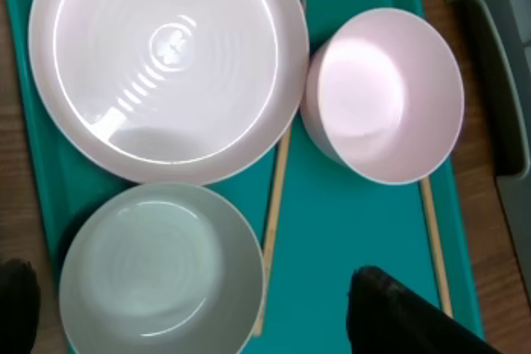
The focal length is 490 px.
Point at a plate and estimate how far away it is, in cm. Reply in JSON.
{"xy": [169, 35], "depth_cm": 33.6}
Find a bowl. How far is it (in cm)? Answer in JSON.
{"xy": [384, 85], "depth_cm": 37.9}
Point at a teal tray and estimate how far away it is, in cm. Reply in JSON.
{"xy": [351, 222], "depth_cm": 37.1}
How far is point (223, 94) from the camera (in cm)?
34.4
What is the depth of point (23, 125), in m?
0.31
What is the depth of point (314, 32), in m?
0.37
